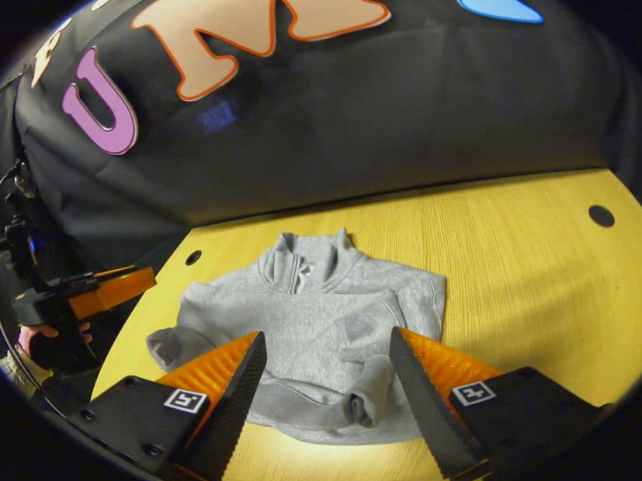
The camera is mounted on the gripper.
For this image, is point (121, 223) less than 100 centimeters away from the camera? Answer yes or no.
Yes
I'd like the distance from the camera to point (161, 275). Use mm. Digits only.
538
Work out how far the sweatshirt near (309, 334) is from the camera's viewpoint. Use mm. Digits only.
267
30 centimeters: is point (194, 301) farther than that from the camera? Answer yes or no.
Yes
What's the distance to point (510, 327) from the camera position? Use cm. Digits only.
19.1
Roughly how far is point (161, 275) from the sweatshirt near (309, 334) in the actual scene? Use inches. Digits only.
18.9
